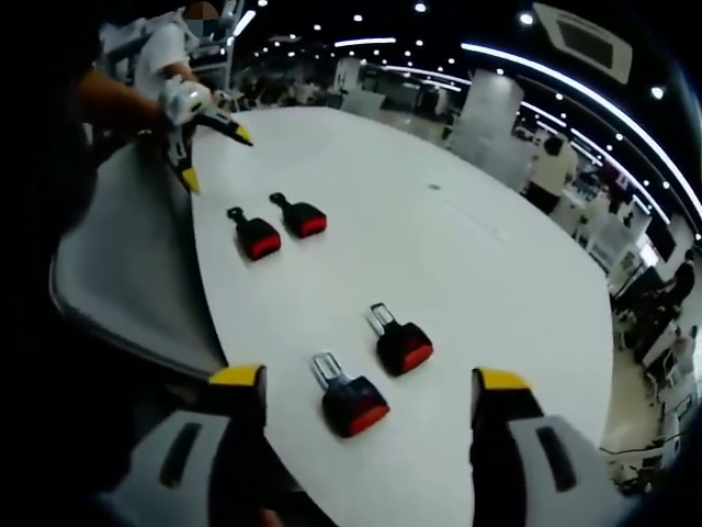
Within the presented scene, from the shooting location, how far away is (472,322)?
0.298 m

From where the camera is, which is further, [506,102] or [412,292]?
[506,102]

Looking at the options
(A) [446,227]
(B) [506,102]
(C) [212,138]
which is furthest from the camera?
(B) [506,102]

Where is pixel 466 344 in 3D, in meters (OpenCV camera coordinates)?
(0.141, 0.098, 0.270)

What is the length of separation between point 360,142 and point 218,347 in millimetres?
895

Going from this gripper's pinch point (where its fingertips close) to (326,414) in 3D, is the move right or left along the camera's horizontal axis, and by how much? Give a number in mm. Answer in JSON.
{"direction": "left", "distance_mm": 35}

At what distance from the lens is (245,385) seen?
0.071 metres

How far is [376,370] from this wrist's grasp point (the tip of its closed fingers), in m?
0.115

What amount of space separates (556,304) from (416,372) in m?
0.394

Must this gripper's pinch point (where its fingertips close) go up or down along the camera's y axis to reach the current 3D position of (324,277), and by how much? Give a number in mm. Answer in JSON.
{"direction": "up", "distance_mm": 51}

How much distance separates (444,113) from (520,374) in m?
5.574

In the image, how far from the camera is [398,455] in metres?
0.167

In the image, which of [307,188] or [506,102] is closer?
[307,188]

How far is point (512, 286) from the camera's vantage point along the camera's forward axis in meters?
0.374

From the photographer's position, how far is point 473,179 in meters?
0.815

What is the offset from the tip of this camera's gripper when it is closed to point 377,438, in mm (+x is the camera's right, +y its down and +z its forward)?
(14, 99, 51)

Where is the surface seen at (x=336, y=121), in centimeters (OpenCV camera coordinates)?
(-13.4, -86.7, 116.0)

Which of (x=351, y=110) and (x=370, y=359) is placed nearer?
(x=370, y=359)

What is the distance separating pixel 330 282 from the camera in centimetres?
30.4

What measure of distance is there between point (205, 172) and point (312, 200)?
0.343 m

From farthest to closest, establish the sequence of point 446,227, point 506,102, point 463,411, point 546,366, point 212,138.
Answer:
point 506,102, point 212,138, point 446,227, point 546,366, point 463,411

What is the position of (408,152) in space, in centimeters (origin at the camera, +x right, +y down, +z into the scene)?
(21.0, -49.6, 88.1)

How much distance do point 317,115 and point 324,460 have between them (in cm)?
162.2

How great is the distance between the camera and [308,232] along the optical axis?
1.155 ft

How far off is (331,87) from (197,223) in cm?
562.2

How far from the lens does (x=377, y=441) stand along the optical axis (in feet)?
0.573

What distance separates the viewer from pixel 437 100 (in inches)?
159.64
